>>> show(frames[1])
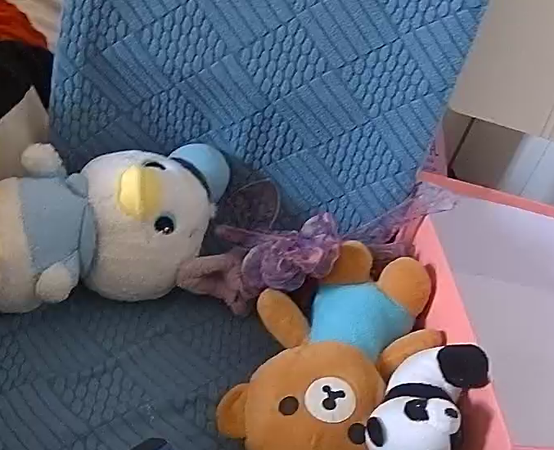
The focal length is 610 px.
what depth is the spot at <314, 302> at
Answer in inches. 19.8
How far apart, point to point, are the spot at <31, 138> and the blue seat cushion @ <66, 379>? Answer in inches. 9.0
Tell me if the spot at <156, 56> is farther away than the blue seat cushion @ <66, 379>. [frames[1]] Yep.
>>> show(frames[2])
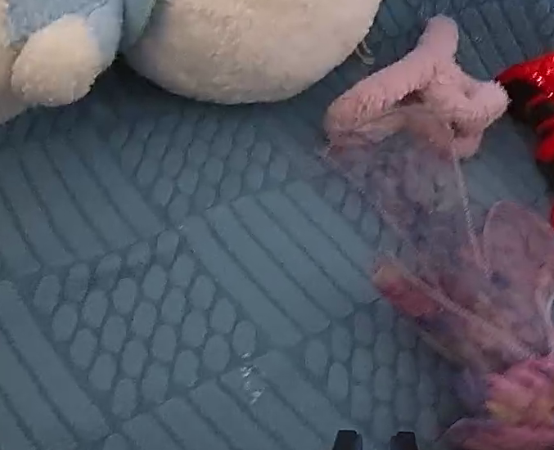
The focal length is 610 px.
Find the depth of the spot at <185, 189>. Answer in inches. 9.3
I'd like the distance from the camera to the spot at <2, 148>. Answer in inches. 8.9
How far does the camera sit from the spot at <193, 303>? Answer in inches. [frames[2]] 8.4
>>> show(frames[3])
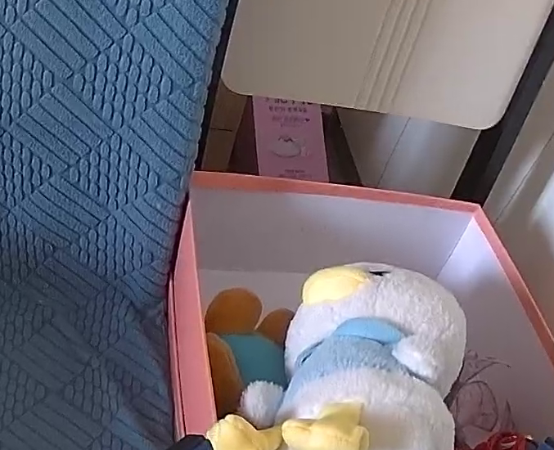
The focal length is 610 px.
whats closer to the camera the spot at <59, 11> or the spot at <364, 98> spot at <59, 11>
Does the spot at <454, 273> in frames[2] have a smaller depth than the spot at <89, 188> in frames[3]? Yep.
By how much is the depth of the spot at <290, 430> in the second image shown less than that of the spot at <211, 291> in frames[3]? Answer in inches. 15.7
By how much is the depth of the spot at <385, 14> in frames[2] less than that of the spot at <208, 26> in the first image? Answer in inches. 7.7
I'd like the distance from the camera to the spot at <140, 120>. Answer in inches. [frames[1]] 22.4
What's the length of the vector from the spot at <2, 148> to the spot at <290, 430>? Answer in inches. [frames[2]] 6.0
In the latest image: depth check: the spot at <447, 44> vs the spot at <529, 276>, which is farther spot at <529, 276>
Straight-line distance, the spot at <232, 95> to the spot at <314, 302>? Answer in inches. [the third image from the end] 7.8
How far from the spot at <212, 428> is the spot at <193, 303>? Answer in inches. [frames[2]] 1.8
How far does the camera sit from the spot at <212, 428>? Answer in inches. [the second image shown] 7.4
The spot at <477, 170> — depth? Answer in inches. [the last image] 25.7
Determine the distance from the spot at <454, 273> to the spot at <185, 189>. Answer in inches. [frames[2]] 4.4
